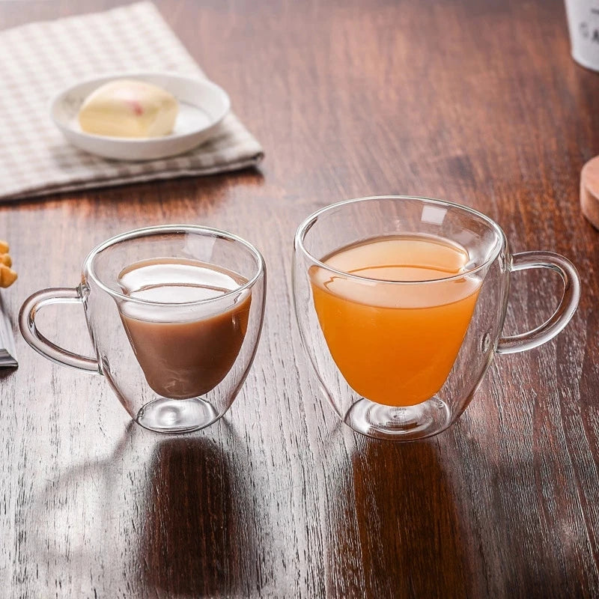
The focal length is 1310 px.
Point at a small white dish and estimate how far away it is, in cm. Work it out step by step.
Position in the image: (183, 132)
Endpoints: (56, 123), (228, 110)
Size in pixels = √((228 - 56)² + (123 - 110)²) = 172 px
Physical size ≈ 11.5 cm
Distance = focal length × physical size / size in pixels = 1310 × 11.5 / 172 = 87.6 cm
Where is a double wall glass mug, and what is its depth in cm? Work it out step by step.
Position in the image: (409, 308)
Endpoints: (302, 338), (571, 263)
Size in pixels = √((571 - 302)² + (338 - 263)²) = 279 px
Physical size ≈ 11.9 cm
Distance = focal length × physical size / size in pixels = 1310 × 11.9 / 279 = 55.9 cm
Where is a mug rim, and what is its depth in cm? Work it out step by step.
Position in the image: (422, 198)
Endpoints: (295, 236), (506, 240)
Size in pixels = √((506 - 295)² + (240 - 236)²) = 211 px
Physical size ≈ 9.0 cm
Distance = focal length × physical size / size in pixels = 1310 × 9.0 / 211 = 55.9 cm
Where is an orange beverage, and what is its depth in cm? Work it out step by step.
Position in the image: (394, 314)
Endpoints: (384, 403), (406, 236)
Size in pixels = √((406 - 384)² + (403 - 236)²) = 168 px
Physical size ≈ 7.0 cm
Distance = focal length × physical size / size in pixels = 1310 × 7.0 / 168 = 54.6 cm
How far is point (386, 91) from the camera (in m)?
0.955
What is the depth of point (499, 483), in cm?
54.3
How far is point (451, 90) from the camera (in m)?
0.959
